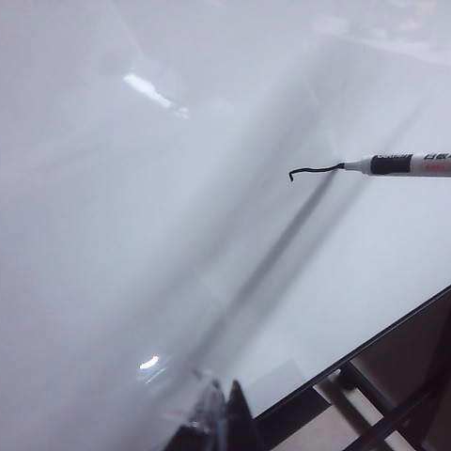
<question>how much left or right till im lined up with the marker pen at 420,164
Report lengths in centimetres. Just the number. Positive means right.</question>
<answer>10.9</answer>
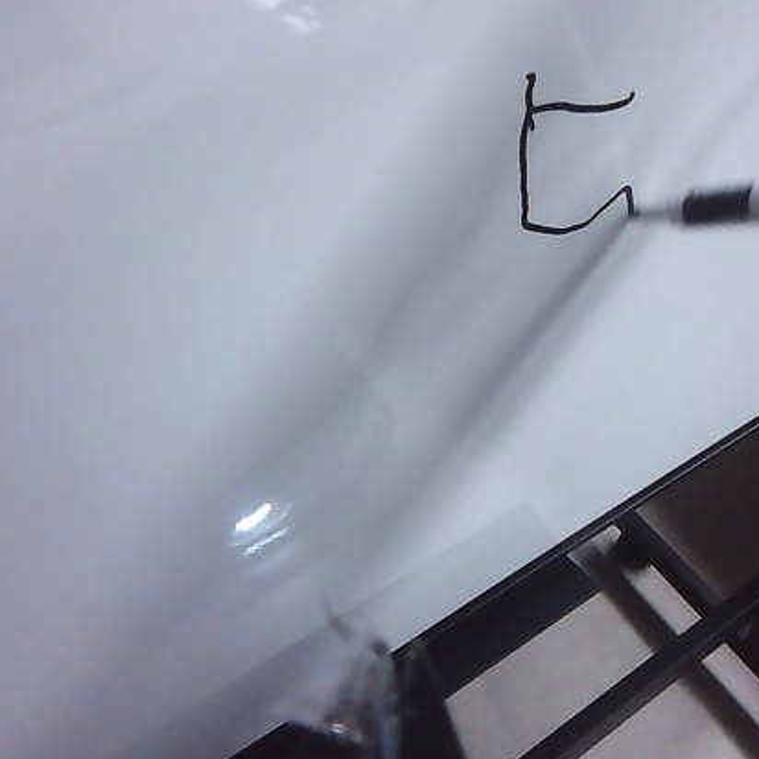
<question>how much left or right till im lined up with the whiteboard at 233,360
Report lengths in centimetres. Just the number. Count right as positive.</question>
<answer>-7.0</answer>
